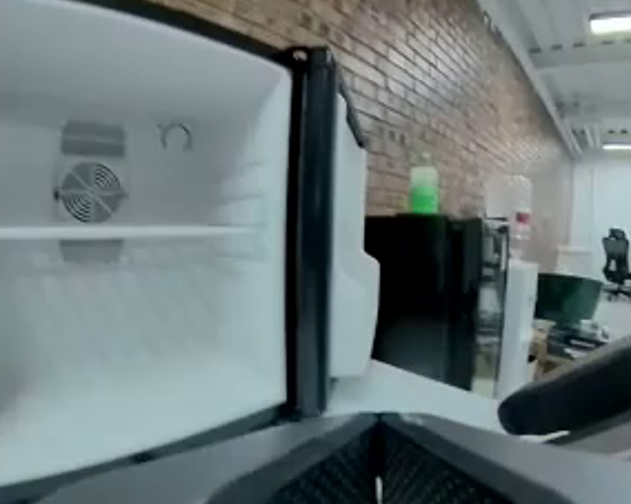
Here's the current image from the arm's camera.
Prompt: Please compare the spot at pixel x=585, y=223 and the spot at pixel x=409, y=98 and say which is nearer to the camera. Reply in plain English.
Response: I'd say the spot at pixel x=409, y=98.

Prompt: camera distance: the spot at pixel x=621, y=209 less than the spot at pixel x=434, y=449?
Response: no

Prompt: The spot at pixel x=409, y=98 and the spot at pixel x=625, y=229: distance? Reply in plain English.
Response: approx 4.83 metres

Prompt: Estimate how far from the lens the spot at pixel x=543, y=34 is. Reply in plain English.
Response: Maybe 2.35 metres.

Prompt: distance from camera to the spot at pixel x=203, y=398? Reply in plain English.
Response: About 0.40 metres.

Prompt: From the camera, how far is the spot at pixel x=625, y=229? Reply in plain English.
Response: Its depth is about 3.67 metres.

